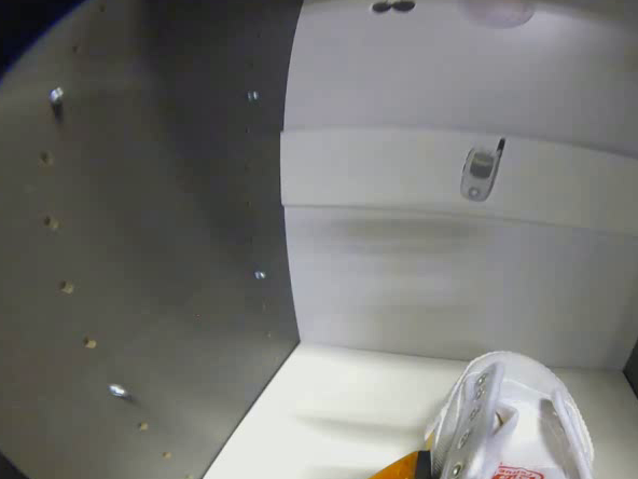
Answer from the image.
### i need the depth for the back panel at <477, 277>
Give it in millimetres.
262

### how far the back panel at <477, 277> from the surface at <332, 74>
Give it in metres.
0.230

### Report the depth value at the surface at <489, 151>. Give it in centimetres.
23.5

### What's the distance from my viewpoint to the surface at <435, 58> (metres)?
0.234

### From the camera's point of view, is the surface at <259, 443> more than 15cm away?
yes

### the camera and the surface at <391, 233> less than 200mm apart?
no

